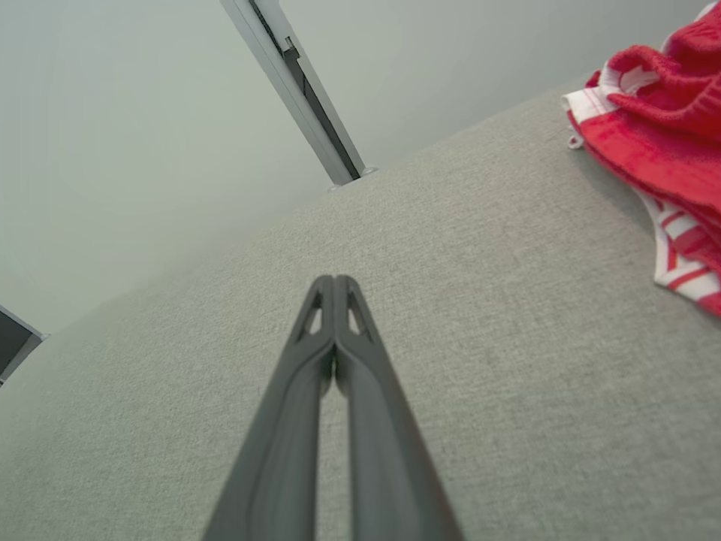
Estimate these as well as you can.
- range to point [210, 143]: 0.665 m.
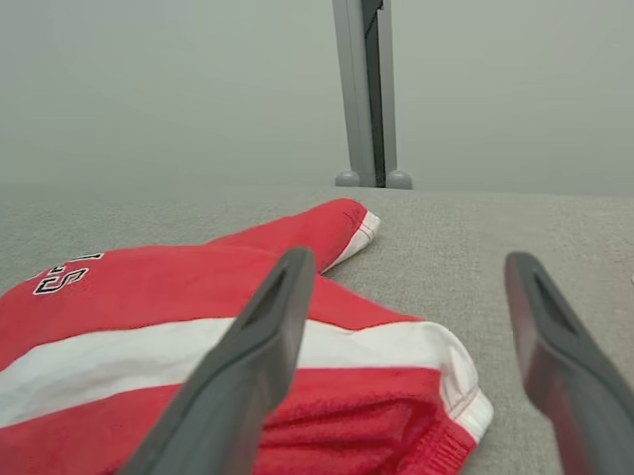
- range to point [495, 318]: 0.256 m.
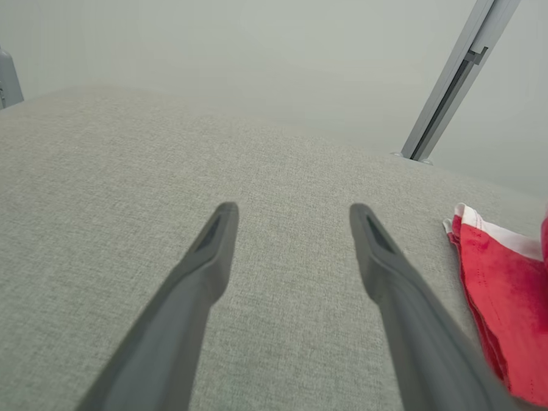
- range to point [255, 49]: 0.615 m.
